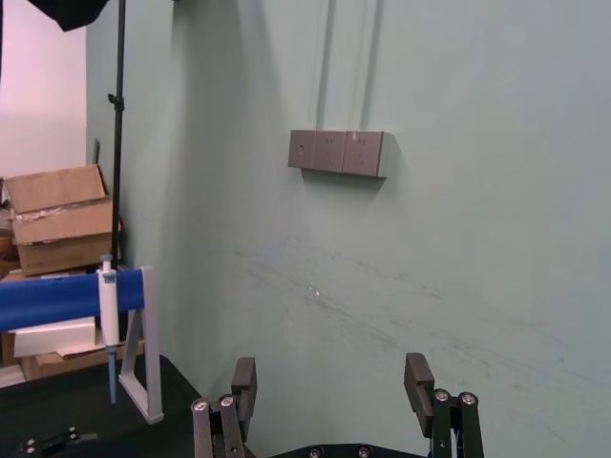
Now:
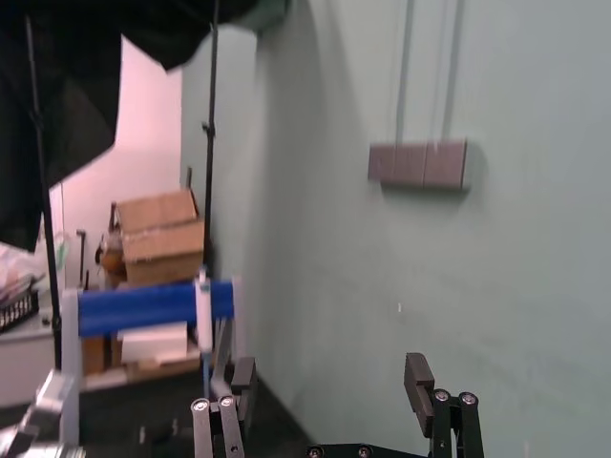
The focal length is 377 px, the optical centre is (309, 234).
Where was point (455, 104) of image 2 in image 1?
[374, 95]
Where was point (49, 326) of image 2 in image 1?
out of view
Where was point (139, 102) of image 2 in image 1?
[32, 60]
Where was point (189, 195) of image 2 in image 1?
[96, 170]
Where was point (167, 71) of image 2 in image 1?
[66, 31]
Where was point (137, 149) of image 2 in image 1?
[31, 115]
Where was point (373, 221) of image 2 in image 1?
[293, 207]
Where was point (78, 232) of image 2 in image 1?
out of view
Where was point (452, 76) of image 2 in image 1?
[372, 67]
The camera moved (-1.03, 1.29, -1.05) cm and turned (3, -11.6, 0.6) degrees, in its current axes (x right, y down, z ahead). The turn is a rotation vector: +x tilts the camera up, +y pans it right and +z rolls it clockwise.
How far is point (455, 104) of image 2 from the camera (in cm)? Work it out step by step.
Same point in image 1: (374, 95)
Lens distortion: small
Without the rotation = (374, 95) rotated by (-3, 11.6, -0.6) degrees = (453, 109)
Shift in y = 109 − 104 = 5 px, too small to triangulate
Estimated depth ≈ 73.8 cm
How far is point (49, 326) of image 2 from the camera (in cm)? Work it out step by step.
Same point in image 1: out of view, so can't triangulate
Estimated depth ≈ 118.0 cm
